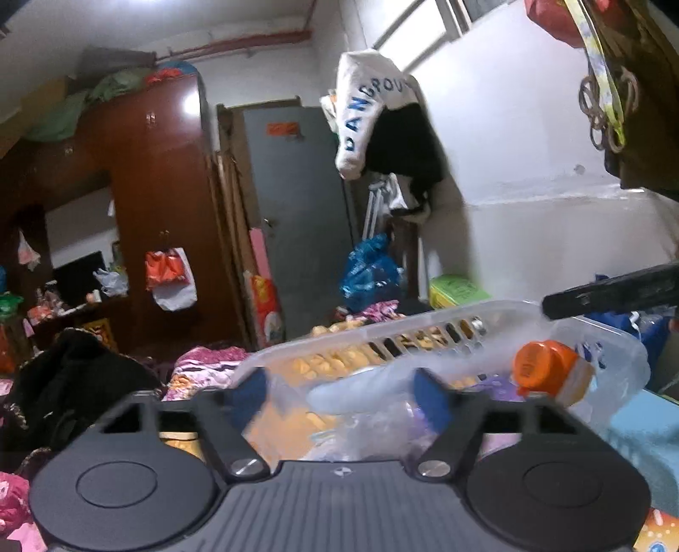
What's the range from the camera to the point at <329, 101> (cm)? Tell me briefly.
I'd say 143 centimeters.
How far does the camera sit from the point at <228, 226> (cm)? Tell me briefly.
Estimated at 235 centimeters.
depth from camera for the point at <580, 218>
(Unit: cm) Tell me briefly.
It's about 67 centimeters away.
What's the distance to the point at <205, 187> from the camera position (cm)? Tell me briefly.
Approximately 199 centimeters.
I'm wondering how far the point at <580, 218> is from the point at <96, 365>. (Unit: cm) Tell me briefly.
Around 166 centimeters.
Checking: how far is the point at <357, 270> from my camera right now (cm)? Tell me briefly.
Estimated at 165 centimeters.
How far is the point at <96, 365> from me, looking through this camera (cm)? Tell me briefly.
About 91 centimeters from the camera.
